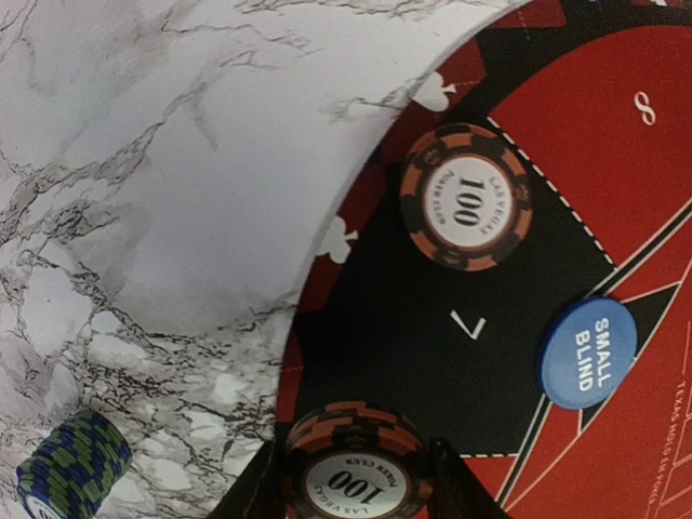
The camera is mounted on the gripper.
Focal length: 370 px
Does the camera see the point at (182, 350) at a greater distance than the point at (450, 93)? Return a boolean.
True
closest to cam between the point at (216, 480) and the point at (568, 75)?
point at (568, 75)
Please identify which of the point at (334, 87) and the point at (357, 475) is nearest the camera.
point at (357, 475)
